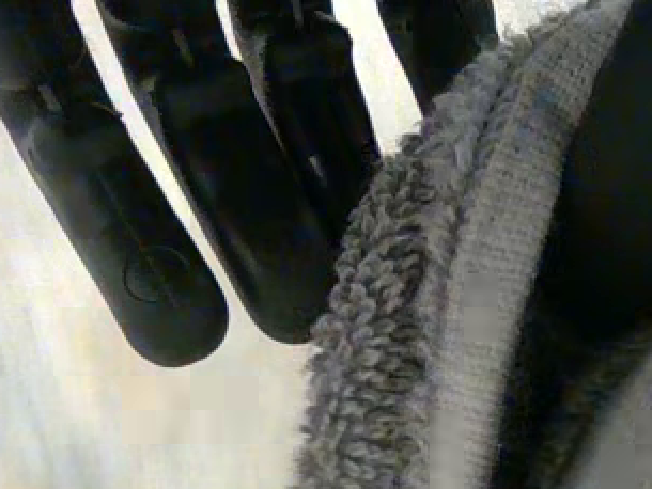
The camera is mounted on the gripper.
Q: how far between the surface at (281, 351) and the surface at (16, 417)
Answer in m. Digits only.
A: 0.149
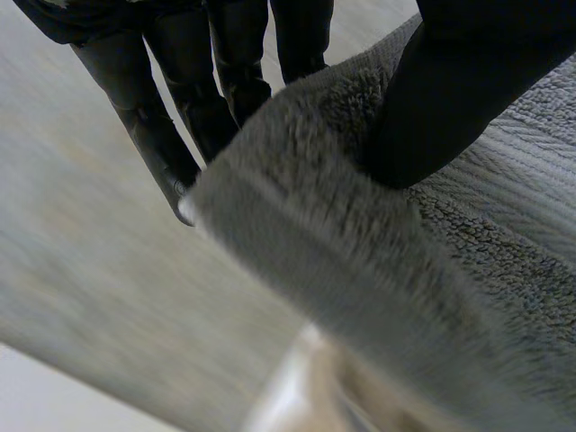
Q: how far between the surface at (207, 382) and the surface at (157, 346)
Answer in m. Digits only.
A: 0.096
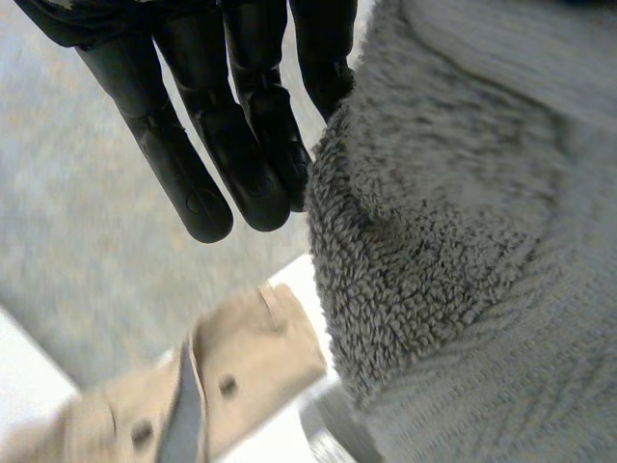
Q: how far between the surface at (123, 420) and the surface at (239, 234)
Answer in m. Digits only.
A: 0.331
